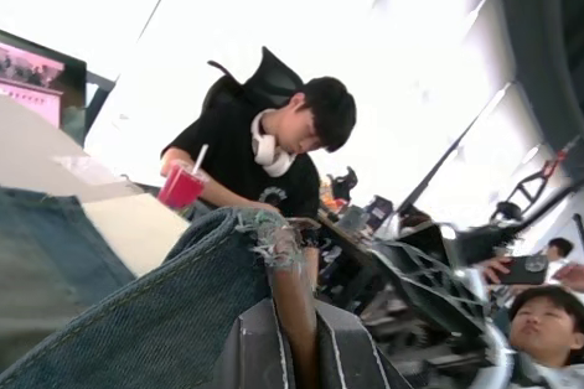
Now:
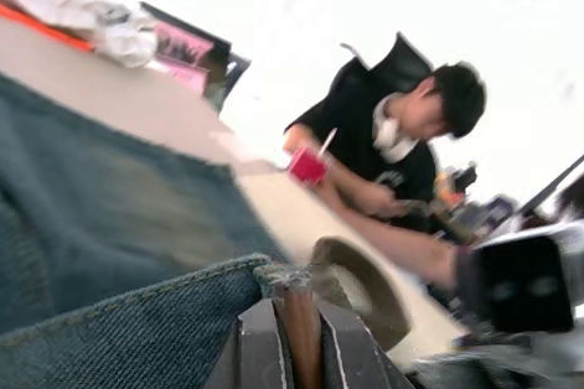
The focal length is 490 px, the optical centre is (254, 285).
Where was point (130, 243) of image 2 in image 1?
out of view
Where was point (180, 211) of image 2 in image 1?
[1, 258]
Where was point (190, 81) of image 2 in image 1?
[42, 105]
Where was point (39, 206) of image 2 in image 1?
out of view
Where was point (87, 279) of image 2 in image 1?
out of view
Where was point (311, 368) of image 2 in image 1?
on the gripper
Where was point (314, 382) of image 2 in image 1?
on the gripper
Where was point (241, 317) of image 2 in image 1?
on the gripper
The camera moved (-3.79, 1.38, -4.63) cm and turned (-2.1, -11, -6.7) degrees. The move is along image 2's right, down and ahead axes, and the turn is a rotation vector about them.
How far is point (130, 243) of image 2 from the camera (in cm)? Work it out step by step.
Same point in image 1: out of view, so can't triangulate
Estimated depth ≈ 28.2 cm
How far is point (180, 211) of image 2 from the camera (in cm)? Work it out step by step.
Same point in image 1: (1, 258)
Lens distortion: small
Without the rotation = (1, 258) rotated by (2.1, 11, 6.7) degrees = (115, 221)
Disparity in x = 115 - 180 = -65 px
Pixels from centre = 115 - 254 = -139 px
Depth = (focal length · move right - pixels from centre · move ahead) / disparity = (490 · (-3.79) - (-139) · (-4.63)) / (-65) = (-1857.1 - 643.57) / (-65) = -2500.67 / (-65) = 38.5 cm
